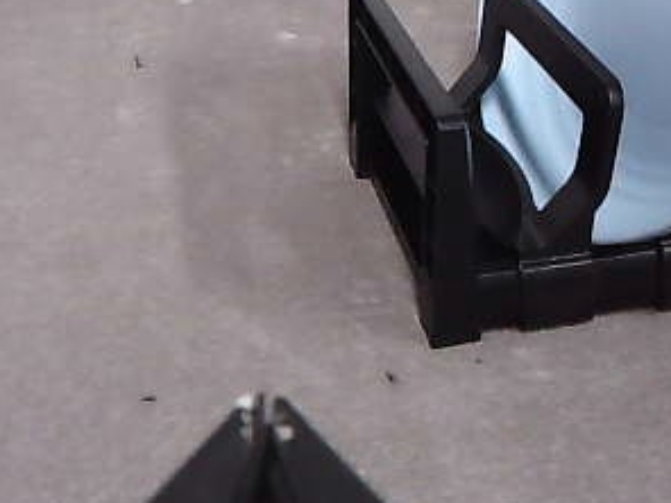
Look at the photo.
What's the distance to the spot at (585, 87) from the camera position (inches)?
12.2 inches or so.

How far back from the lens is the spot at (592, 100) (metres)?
It's 0.305 metres away.

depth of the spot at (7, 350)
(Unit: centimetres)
It's 32.0 centimetres away.

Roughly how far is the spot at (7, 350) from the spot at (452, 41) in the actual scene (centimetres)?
Best guess: 28.2 centimetres.

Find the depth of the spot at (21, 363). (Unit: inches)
The camera is 12.4 inches from the spot at (21, 363).

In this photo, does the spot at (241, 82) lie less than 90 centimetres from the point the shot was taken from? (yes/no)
Yes.

